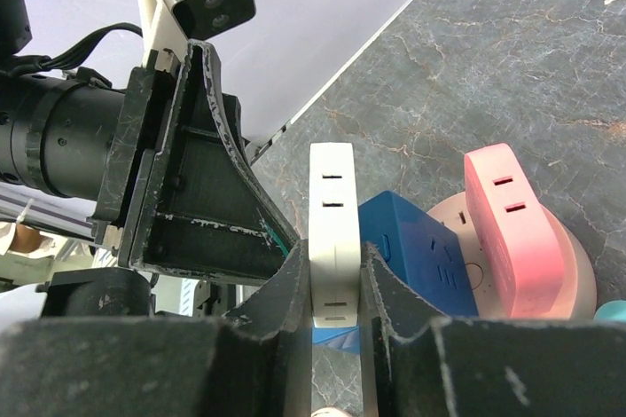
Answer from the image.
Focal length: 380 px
How wide is the white plug near (332, 221), so I know how far to open the claw in inches?
Answer: 0.6 inches
Tell me the distance from the camera to the white plug near (332, 221).
A) 1.7 inches
B) 2.9 inches
C) 8.3 inches
D) 4.9 inches
Answer: D)
Along whichever side is longest, how long is the white plug near (332, 221)?
A) 6.3 inches
B) 2.7 inches
C) 9.6 inches
D) 4.1 inches
Answer: B)
